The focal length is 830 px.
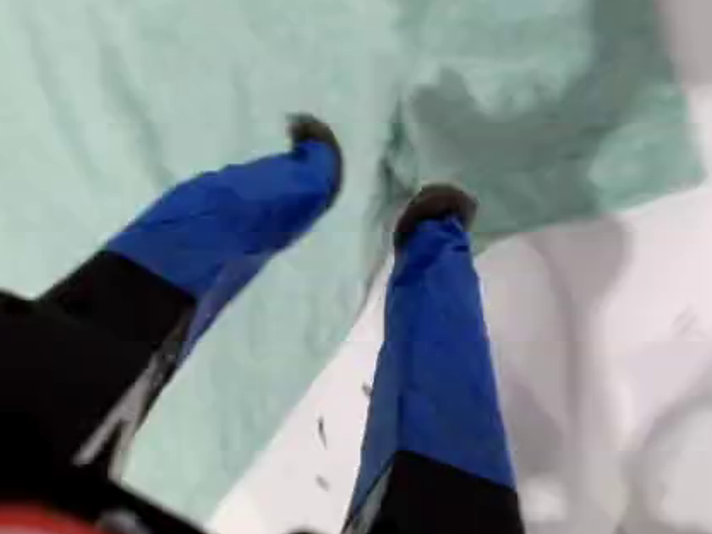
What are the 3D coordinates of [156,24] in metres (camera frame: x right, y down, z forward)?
(-0.068, -0.083, 0.295)

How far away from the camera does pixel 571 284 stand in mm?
248

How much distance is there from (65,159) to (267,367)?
0.11m

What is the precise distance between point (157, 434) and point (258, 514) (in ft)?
0.17

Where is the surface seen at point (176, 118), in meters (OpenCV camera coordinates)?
(-0.061, -0.051, 0.294)

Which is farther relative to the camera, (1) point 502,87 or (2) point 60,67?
(2) point 60,67

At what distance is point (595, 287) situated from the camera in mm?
245

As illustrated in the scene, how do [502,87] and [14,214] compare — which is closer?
[502,87]

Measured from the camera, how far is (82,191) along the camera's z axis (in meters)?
0.33

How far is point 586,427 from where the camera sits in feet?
0.82

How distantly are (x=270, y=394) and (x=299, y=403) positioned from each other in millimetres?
12

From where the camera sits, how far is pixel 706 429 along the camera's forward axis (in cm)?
23.6

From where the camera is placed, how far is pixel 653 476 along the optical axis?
24.4cm

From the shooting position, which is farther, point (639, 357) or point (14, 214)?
point (14, 214)

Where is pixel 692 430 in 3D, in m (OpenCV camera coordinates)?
(0.098, 0.048, 0.238)

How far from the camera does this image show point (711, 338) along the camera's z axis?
0.762 feet

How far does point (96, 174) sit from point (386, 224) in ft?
0.40

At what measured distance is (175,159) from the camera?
0.30 metres

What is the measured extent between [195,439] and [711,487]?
17.9 centimetres

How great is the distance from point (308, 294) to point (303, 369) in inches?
1.08

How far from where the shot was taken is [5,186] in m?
0.34
